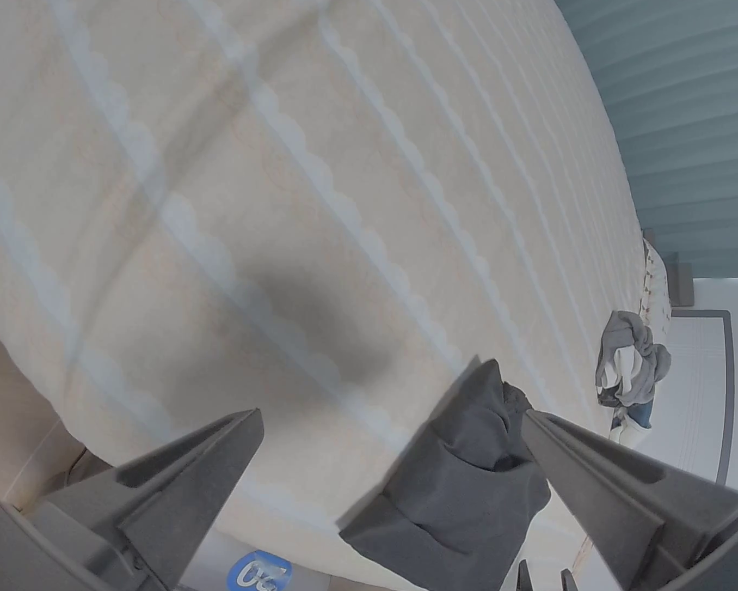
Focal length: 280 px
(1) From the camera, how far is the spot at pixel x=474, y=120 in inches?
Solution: 9.4 inches
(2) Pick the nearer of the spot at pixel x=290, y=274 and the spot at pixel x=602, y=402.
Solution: the spot at pixel x=290, y=274
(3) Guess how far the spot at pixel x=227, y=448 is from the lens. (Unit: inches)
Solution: 3.0 inches
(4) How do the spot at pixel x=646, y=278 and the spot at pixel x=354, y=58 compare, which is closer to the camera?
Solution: the spot at pixel x=354, y=58
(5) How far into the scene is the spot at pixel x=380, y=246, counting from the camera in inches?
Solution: 7.2 inches
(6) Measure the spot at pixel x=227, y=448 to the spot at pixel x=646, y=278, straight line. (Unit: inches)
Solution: 57.8 inches
